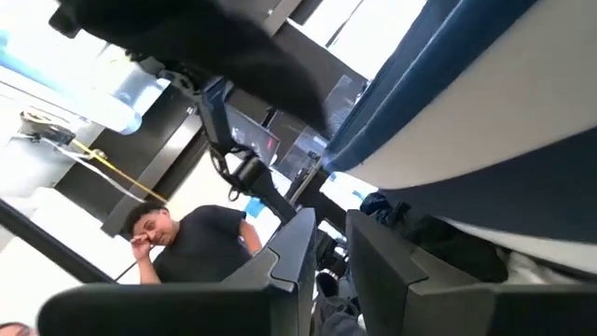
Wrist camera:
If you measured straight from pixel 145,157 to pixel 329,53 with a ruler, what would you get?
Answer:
2.39 metres
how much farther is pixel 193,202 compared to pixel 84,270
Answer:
2.68 metres
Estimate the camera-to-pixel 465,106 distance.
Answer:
0.08 metres
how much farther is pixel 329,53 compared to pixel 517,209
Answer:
3.32 metres
